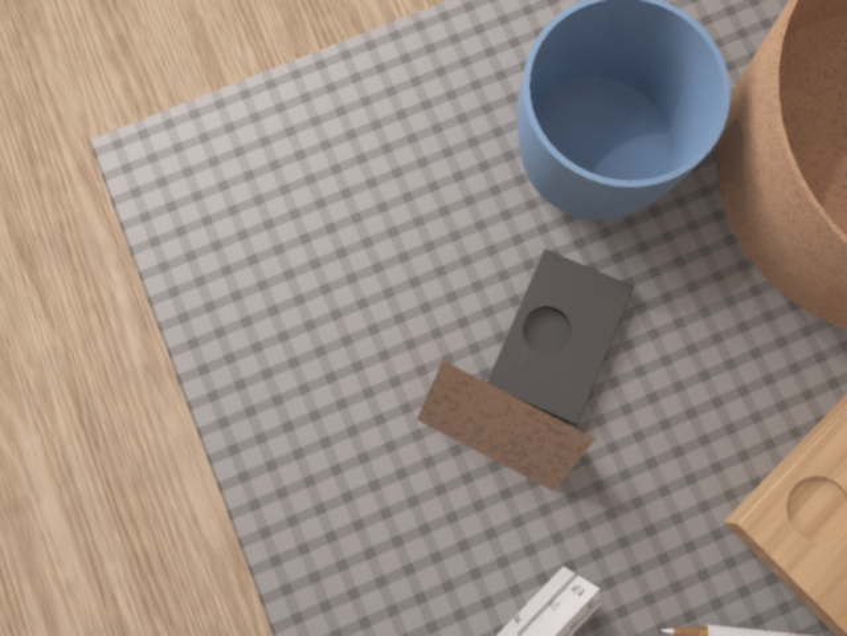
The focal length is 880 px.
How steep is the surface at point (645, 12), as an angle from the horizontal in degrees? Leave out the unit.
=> 89
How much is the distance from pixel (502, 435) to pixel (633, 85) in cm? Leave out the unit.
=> 22.0
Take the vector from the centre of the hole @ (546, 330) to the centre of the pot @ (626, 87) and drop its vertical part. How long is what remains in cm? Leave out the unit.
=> 11.5
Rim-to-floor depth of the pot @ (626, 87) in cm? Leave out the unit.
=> 7.5
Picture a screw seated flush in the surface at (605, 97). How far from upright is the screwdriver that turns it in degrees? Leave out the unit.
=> 0
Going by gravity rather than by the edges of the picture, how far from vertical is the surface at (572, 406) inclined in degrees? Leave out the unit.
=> 90
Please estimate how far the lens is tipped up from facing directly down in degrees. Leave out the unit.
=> 10
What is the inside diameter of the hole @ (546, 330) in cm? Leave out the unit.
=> 2.7
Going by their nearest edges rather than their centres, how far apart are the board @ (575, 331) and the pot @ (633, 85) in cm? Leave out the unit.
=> 2.5
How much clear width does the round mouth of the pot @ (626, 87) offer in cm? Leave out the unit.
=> 9.6
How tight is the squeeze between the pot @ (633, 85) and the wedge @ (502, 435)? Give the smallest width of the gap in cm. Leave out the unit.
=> 10.9
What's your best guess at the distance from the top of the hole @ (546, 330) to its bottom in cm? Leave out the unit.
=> 0.6
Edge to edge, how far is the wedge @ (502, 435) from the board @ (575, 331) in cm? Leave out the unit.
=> 0.5
